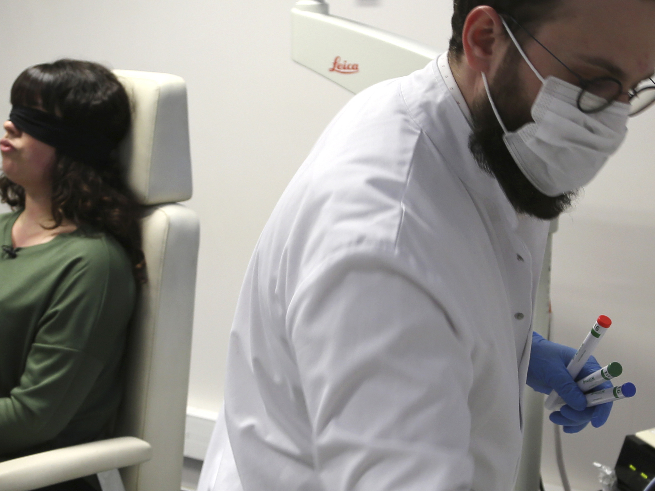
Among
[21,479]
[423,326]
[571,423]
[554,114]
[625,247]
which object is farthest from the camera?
[625,247]

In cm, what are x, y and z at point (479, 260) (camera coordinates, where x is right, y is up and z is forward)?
(14, -1, 98)

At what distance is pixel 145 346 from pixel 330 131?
93 centimetres

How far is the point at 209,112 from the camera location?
2.97 metres

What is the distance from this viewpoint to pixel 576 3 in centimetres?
95

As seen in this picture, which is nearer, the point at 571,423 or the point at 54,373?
the point at 571,423

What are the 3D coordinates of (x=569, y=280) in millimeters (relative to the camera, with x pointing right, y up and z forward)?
(568, -83, 2527)

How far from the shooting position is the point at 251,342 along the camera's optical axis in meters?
1.05

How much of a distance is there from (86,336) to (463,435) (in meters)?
1.11

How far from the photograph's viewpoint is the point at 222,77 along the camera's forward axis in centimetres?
294

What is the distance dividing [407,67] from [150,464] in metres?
0.80

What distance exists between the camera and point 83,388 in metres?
1.83

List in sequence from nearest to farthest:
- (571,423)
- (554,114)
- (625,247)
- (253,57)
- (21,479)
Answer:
(554,114) → (571,423) → (21,479) → (625,247) → (253,57)

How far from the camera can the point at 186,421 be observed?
264 cm

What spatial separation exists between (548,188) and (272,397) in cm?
33

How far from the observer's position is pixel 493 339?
3.15ft

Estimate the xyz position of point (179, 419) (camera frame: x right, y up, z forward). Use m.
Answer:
(-0.26, -0.31, 1.93)

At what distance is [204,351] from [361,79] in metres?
1.47

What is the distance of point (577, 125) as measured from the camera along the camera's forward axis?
38.9 inches

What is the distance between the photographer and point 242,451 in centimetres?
107

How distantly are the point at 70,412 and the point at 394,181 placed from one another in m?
1.07

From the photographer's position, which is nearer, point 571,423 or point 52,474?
point 571,423

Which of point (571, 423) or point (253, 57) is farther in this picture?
point (253, 57)
